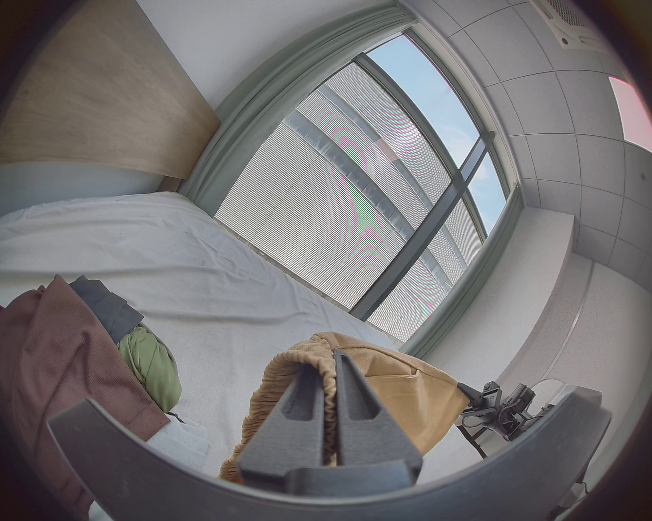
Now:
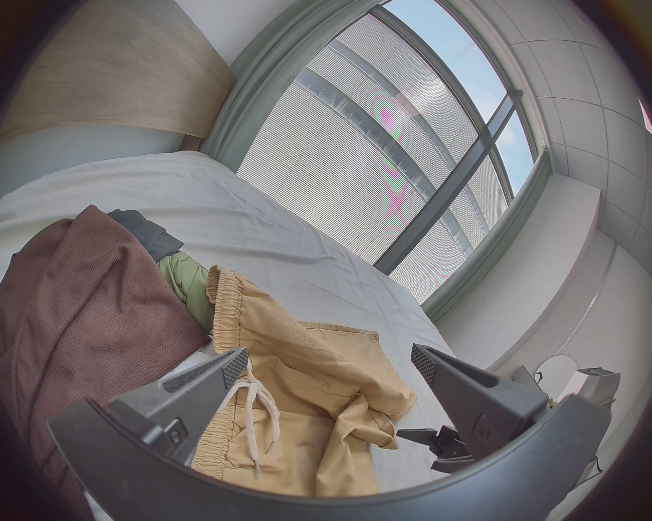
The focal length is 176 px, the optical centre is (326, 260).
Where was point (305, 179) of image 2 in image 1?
[283, 223]
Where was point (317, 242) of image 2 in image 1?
[291, 292]
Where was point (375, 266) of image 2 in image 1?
[355, 308]
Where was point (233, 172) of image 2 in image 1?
[210, 216]
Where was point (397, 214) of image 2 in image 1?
[375, 256]
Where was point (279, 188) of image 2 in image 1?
[258, 231]
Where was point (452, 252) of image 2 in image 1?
[432, 289]
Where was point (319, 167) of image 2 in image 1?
[298, 212]
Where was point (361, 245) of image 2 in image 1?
[341, 284]
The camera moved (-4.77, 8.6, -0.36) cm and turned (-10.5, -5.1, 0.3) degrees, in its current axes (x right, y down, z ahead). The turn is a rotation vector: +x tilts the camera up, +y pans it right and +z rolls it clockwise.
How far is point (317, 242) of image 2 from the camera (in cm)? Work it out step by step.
Match in image 1: (291, 292)
Lens distortion: small
With the camera's turn undone = (291, 292) rotated by (10.5, 5.1, -0.3) degrees = (308, 259)
Shift in y = 259 - 242 = 17 px
Pixels from centre = 259 - 260 = -1 px
Depth = (focal length * move down - pixels from centre * move ahead) / shift = (176 * 8.6 - (-1) * (-0.36)) / 17 = (1513.6 - 0.36) / 17 = 1513.24 / 17 = 89.0 cm
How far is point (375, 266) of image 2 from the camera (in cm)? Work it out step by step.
Match in image 1: (355, 308)
Lens distortion: small
With the camera's turn undone = (355, 308) rotated by (10.5, 5.1, -0.3) degrees = (370, 275)
Shift in y = 275 - 266 = 9 px, too small to triangulate
Depth by eye ~ 156.1 cm
